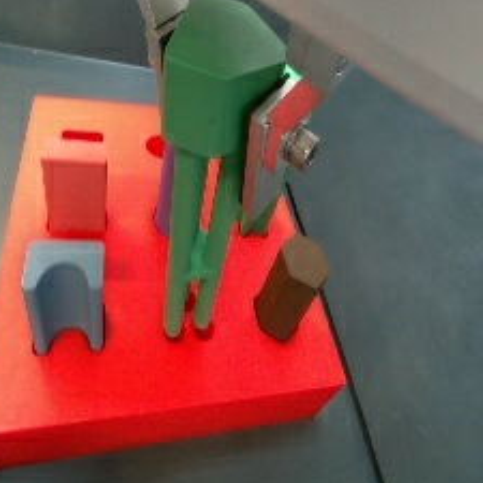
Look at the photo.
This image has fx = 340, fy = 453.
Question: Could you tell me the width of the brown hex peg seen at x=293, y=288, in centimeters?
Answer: About 3.0 cm, judging by the image.

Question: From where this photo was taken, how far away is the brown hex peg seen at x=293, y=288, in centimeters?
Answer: 20.6 cm from the camera.

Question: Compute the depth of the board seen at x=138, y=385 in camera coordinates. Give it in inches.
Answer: I'd estimate 7.8 in.

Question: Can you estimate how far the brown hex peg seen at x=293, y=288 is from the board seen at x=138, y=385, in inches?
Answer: 4.1 in

